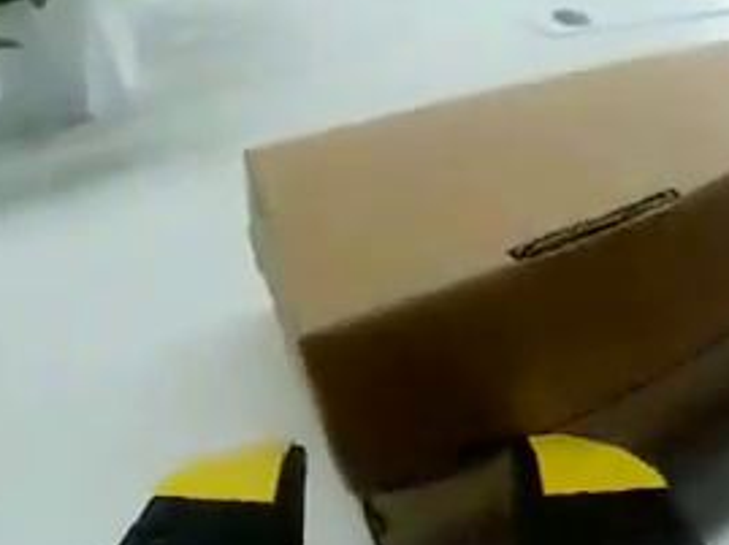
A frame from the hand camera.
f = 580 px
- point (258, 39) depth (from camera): 20.8 inches
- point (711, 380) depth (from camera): 6.5 inches
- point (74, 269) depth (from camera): 12.8 inches
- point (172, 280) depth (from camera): 12.3 inches
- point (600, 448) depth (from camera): 4.1 inches
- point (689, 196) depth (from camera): 4.2 inches
